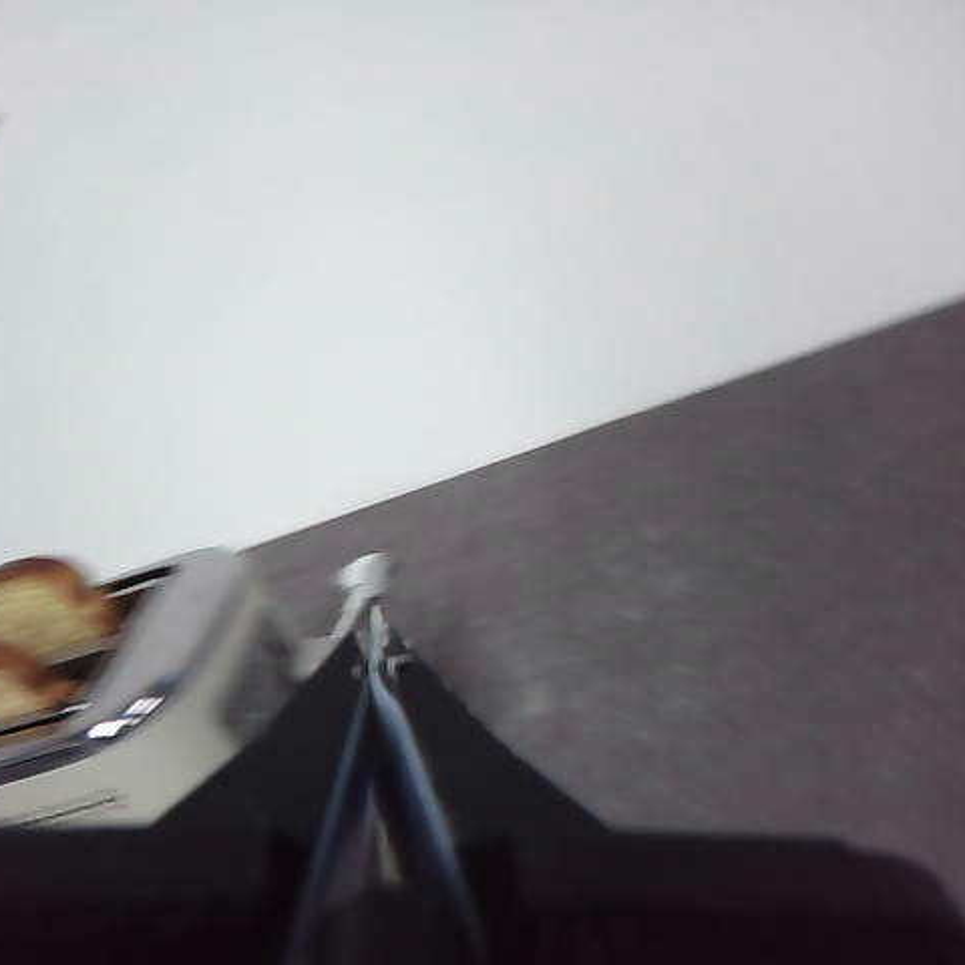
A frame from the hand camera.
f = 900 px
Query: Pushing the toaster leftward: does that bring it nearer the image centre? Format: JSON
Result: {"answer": "no"}
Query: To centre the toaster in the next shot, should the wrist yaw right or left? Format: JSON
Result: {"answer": "left"}
